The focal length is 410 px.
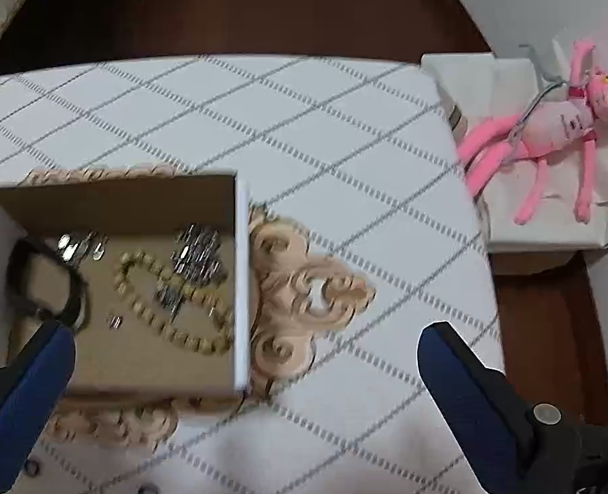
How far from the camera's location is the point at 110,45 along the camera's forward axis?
962mm

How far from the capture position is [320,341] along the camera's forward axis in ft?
0.865

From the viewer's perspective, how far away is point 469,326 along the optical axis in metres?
0.275

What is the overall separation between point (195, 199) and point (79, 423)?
0.167m

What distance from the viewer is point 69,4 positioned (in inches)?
40.58

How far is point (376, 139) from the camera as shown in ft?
1.094

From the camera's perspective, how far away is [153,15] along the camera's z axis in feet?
3.355

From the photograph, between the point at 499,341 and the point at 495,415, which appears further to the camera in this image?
the point at 499,341

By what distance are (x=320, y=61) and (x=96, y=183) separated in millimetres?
248

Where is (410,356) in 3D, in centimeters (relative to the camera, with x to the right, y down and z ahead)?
(7.3, 7.4, 26.5)

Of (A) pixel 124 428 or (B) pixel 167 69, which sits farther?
(B) pixel 167 69

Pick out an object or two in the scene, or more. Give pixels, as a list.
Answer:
- black band [49, 288]
- beaded bracelet [173, 306]

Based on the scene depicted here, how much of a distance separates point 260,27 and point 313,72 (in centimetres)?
81.3

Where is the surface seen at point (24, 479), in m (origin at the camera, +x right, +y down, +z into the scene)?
(-0.178, 0.165, 0.198)

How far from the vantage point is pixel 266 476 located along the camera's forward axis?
225 millimetres

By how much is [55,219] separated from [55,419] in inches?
5.48

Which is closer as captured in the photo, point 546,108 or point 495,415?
point 495,415

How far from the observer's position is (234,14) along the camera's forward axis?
1.047 metres
